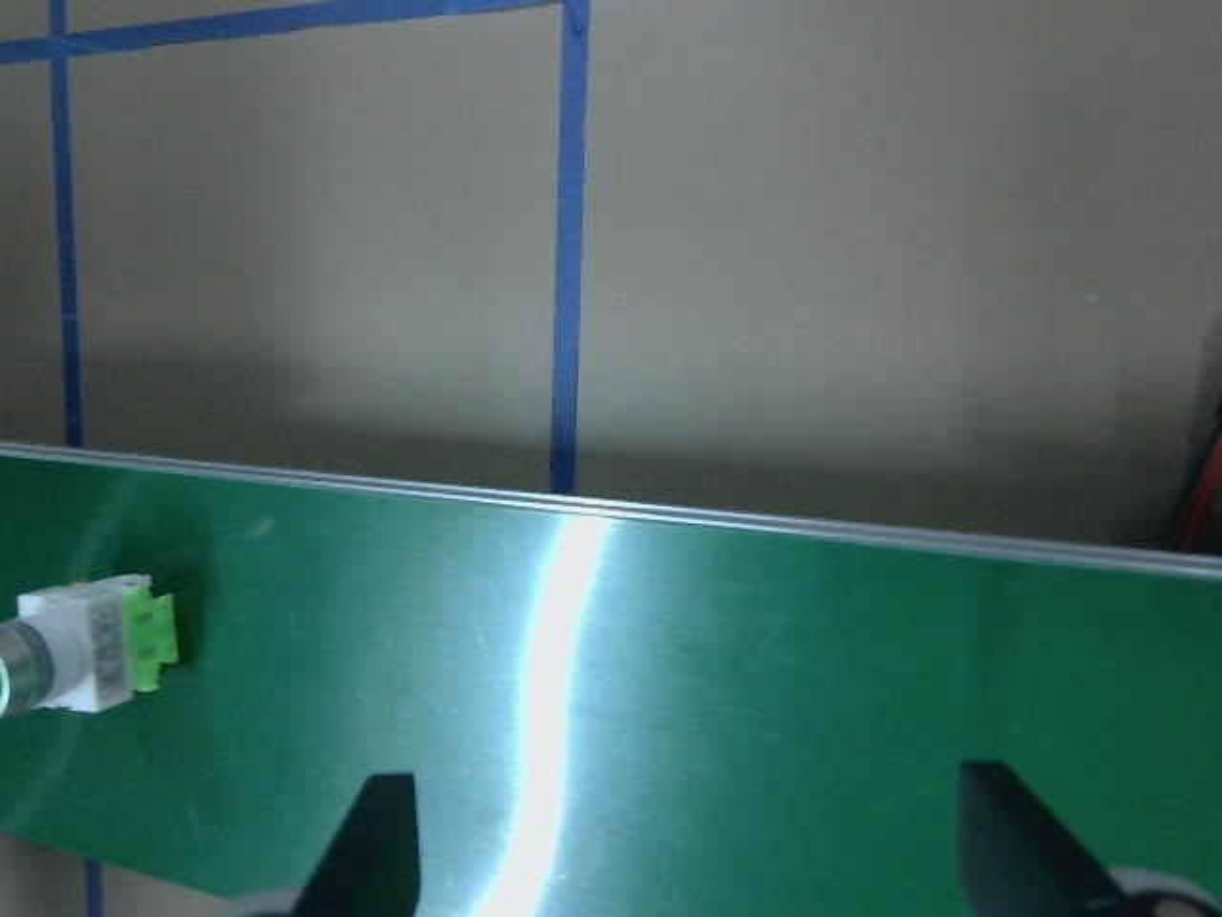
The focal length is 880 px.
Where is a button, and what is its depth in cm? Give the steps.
Location: (84, 646)
Opposite edges: (79, 585), (93, 714)
Apparent size = √((93 - 79)² + (714 - 585)²) = 130 px
True size ≈ 4.2 cm
Distance = focal length × true size / apparent size = 880 × 4.2 / 130 = 28.4 cm
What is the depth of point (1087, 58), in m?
0.261
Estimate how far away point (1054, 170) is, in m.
0.267
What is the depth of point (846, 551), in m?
0.235
